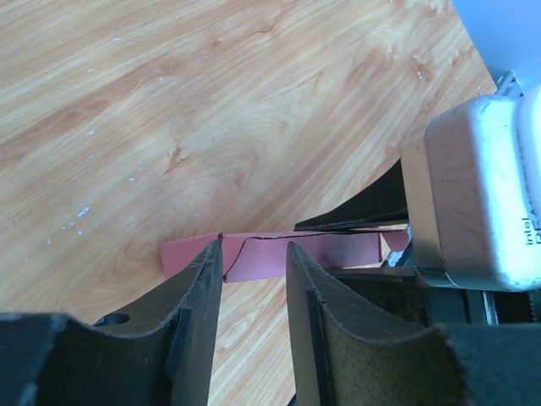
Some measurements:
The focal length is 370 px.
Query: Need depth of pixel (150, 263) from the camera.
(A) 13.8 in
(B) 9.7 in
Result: (B)
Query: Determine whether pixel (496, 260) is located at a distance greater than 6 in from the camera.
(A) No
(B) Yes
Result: (A)
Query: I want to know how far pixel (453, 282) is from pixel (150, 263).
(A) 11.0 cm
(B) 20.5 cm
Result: (B)
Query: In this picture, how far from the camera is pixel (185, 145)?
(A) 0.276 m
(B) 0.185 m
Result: (A)
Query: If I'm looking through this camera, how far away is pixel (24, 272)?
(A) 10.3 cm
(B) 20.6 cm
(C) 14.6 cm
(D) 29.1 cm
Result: (B)
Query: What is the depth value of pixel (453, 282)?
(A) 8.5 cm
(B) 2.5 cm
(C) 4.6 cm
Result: (A)
